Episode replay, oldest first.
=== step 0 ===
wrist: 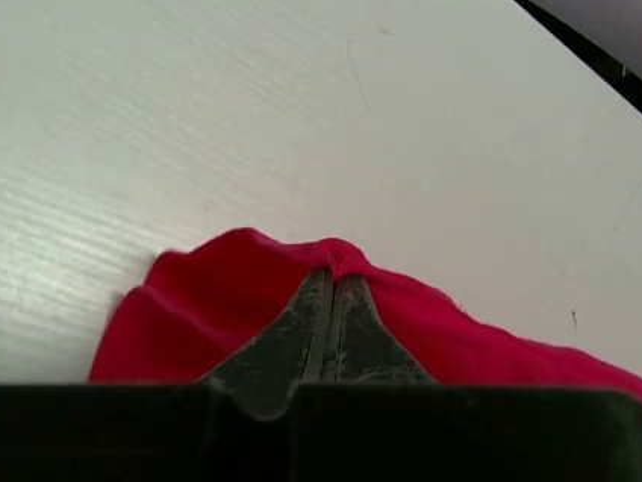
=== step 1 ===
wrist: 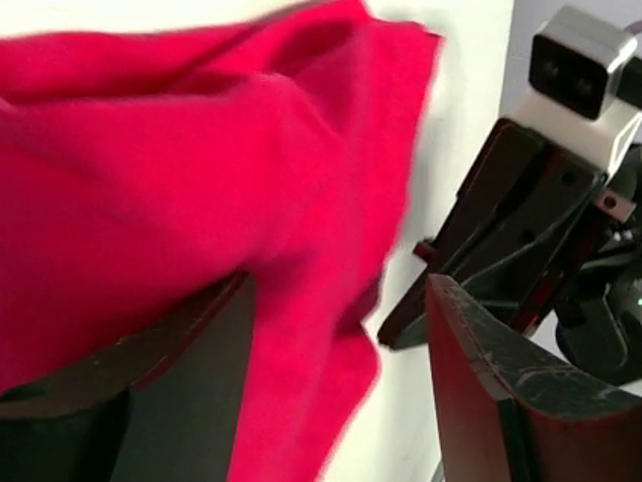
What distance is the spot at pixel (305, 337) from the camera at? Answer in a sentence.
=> The distance from the camera to the spot at pixel (305, 337) is 8.0 in.
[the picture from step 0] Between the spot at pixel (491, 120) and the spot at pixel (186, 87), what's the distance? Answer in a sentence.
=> Going straight from the spot at pixel (491, 120) to the spot at pixel (186, 87) covers 6.9 in.
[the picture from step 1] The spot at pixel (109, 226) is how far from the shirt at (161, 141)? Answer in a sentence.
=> The real-world distance between the shirt at (161, 141) and the spot at pixel (109, 226) is approximately 0.8 in.
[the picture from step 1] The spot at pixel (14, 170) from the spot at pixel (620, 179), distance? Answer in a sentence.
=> The spot at pixel (14, 170) and the spot at pixel (620, 179) sit about 12.4 in from each other.
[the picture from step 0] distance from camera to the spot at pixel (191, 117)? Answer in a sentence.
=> Looking through the camera, the spot at pixel (191, 117) is about 9.6 in away.
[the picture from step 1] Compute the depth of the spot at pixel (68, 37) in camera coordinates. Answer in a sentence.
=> The spot at pixel (68, 37) appears at a camera distance of 5.2 in.
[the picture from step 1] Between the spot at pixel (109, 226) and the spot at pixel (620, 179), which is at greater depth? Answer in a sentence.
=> Out of the spot at pixel (109, 226) and the spot at pixel (620, 179), the one further from the camera is the spot at pixel (620, 179).
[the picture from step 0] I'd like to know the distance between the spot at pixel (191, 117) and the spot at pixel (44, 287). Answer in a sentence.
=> The distance of the spot at pixel (191, 117) from the spot at pixel (44, 287) is about 3.4 in.
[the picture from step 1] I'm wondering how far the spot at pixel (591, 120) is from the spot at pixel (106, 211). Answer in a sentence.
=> The spot at pixel (591, 120) lies at a distance from the spot at pixel (106, 211) of about 9.6 in.
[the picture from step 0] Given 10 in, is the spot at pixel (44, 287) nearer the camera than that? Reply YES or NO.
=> YES
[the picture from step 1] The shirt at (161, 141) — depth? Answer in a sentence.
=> Relative to the camera, the shirt at (161, 141) sits at a depth of 4.9 in.
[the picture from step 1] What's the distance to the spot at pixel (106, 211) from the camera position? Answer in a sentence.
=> Measured from the camera, the spot at pixel (106, 211) is 4.6 in away.
